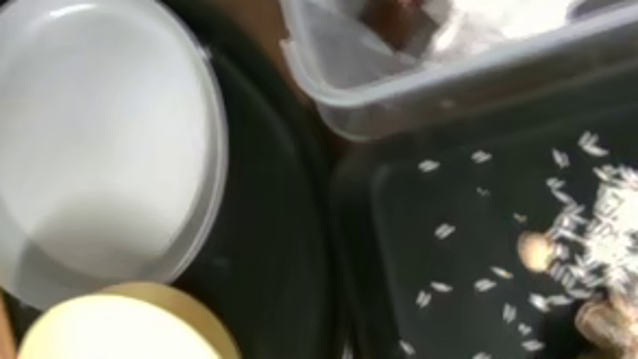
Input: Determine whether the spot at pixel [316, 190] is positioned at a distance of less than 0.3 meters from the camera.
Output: nope
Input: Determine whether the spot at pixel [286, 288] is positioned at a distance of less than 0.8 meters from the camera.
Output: yep
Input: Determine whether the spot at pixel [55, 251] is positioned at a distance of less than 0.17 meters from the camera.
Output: nope
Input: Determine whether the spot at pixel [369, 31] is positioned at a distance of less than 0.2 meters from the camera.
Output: nope
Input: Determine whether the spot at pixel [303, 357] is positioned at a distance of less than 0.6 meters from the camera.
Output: yep
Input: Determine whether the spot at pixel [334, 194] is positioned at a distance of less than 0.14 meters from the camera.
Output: nope
